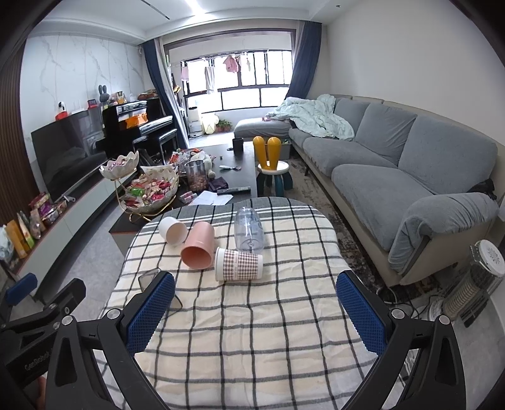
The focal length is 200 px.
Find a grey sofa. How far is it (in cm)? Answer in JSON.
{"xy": [410, 176], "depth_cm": 98.8}
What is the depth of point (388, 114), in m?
1.221
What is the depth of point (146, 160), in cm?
226.3
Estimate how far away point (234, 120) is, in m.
4.400
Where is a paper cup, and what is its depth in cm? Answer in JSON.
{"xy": [239, 263], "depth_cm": 37.0}
